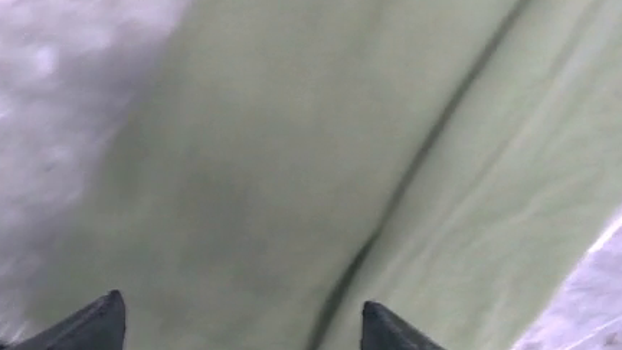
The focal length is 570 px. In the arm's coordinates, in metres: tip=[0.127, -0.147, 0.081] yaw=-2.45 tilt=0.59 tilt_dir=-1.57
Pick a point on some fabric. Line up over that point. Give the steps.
Fabric: at (415, 92)
Going straight down, the gripper lands at: (172, 213)
Error right in the picture: about 0.101 m
Error up in the picture: about 0.039 m
Picture right, in the arm's axes = (cos(yaw), sin(yaw)) = (cos(-2.45), sin(-2.45)) = (-0.770, -0.638)
Picture up, in the arm's axes = (-sin(yaw), cos(yaw)) = (0.638, -0.770)
Move = error right * picture right + error up * picture up = 0.101 * (-0.770, -0.638) + 0.039 * (0.638, -0.770) = (-0.053, -0.094) m
Goal = tip + move = (0.127, -0.147) + (-0.053, -0.094) = (0.074, -0.241) m
Distance to move = sqrt((-0.053)^2 + (-0.094)^2) = 0.108 m
Already lined up (within 0.02 m)? 0.108 >= 0.02, so no
